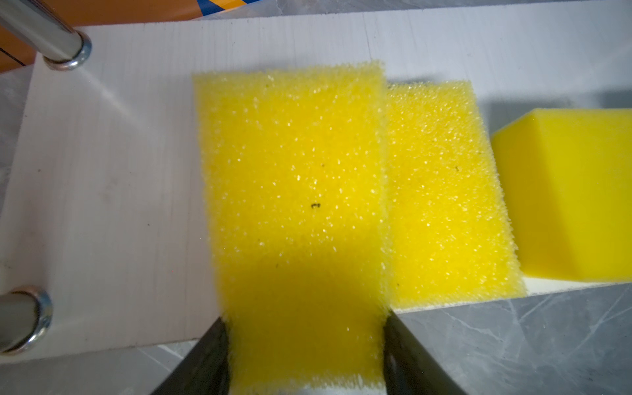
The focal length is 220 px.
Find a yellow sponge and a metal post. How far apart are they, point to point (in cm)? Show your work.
Yellow sponge: pixel (563, 152), depth ≈ 11.6 cm
Metal post: pixel (64, 45), depth ≈ 14.4 cm
Offset across the image ≈ 30.1 cm
Depth offset = 14.4 - 11.6 = 2.8 cm
Distance = √(offset across the image² + depth offset²) = √(30.1² + 2.8²) = 30.2 cm
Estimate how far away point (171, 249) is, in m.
0.126
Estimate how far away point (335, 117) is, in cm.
7.9
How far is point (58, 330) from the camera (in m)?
0.115
